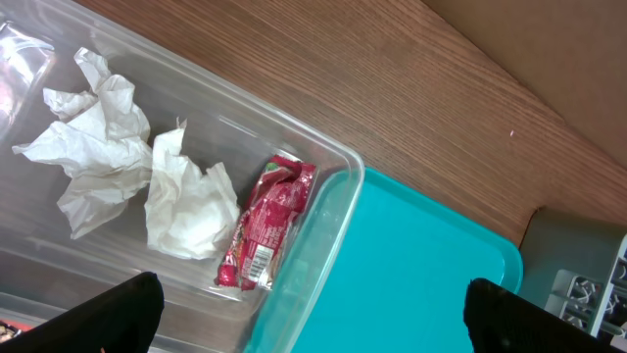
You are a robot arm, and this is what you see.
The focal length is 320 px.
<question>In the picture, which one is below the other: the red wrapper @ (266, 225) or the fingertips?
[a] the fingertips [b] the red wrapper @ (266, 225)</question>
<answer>a</answer>
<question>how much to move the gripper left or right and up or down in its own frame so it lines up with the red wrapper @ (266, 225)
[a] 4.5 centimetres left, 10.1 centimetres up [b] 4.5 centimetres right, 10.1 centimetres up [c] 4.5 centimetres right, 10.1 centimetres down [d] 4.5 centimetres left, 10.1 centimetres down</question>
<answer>d</answer>
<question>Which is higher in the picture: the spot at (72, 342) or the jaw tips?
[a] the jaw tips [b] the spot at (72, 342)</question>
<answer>a</answer>
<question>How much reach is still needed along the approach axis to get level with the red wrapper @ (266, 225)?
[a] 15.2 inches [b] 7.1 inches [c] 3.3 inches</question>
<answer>b</answer>
